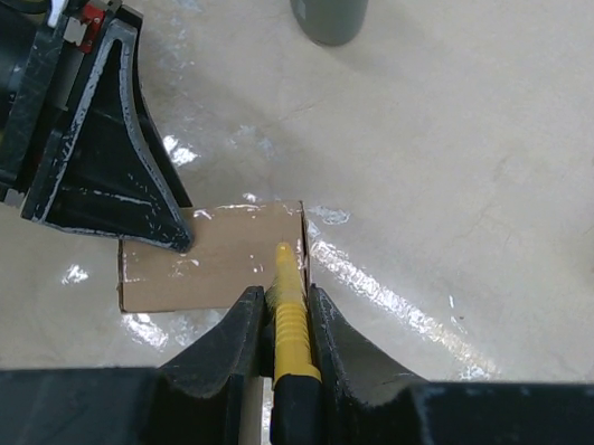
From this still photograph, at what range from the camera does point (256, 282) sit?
0.26m

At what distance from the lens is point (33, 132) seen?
189 mm

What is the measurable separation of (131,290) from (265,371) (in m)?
0.17

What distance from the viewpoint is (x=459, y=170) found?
0.36 metres

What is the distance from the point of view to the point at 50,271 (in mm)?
361

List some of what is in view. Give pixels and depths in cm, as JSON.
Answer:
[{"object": "yellow utility knife", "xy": [289, 304], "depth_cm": 12.4}]

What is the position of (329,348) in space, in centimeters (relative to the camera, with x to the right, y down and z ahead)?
(0.7, 2.6, 9.1)

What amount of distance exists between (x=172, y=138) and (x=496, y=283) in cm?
29.1

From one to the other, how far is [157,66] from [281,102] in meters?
0.11

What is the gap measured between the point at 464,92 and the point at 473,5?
80mm

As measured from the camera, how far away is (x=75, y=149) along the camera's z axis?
20.5cm

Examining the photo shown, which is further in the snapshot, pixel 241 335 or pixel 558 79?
pixel 558 79

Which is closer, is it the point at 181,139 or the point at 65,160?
the point at 65,160

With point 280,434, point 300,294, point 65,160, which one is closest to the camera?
point 280,434

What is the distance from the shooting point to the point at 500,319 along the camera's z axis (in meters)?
0.34

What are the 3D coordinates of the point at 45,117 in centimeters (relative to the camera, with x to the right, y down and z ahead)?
(-11.2, -4.6, 19.5)

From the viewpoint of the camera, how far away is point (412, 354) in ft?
1.12

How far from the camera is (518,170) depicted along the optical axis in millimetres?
363
